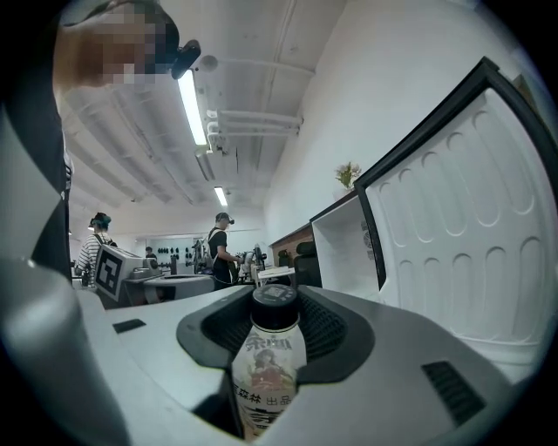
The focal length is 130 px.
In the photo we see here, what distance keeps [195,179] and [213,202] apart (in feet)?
4.60

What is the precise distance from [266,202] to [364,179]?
426.8cm

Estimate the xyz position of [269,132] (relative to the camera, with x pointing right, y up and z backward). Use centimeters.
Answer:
(-12.5, 134.9, -173.9)

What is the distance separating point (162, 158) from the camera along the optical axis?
2283 mm

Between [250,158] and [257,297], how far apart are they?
3.16m

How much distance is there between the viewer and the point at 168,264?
14.028 feet

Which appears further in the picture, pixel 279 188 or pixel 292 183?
pixel 279 188

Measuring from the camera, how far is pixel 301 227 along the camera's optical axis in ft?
6.66

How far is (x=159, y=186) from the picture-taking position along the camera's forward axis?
11.184 ft

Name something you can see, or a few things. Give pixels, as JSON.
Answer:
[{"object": "small bottle", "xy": [268, 366]}]

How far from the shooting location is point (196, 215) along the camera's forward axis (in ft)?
15.06

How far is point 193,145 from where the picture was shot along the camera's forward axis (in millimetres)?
2313

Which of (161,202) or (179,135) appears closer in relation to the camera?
(179,135)

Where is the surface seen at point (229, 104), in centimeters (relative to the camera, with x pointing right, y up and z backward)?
(-74.9, 184.5, -155.8)

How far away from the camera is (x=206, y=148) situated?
75.67 inches

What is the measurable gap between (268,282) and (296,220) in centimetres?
163.4

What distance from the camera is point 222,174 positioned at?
262.0cm

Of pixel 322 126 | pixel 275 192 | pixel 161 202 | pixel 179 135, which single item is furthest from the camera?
pixel 161 202
